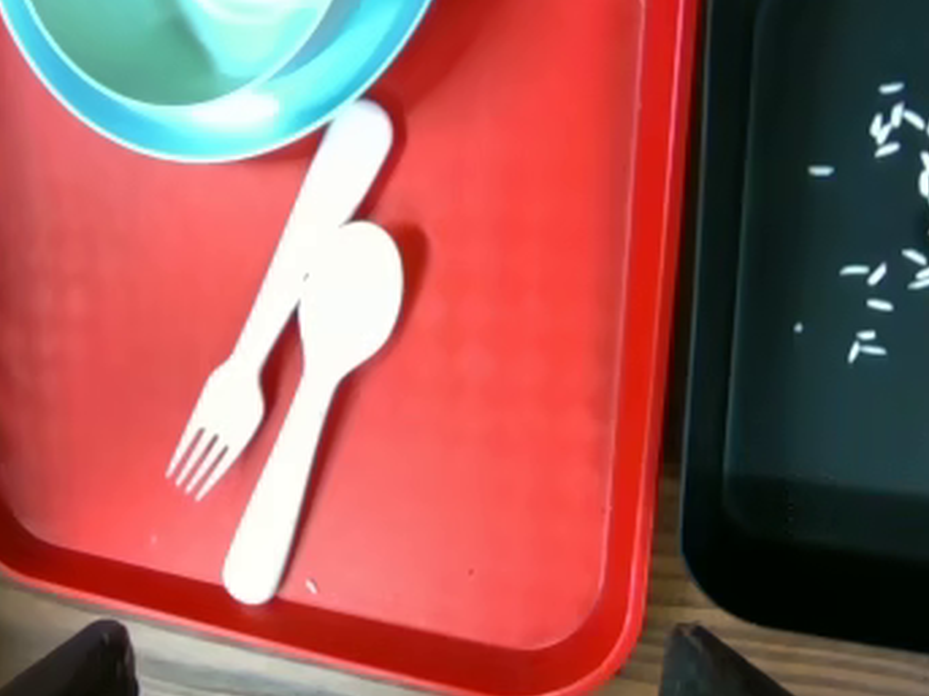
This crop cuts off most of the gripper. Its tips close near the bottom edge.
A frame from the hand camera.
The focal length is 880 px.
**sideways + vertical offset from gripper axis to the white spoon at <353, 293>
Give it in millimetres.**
15 millimetres to the left and 36 millimetres down

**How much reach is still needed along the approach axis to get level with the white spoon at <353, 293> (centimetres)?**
around 20.2 centimetres

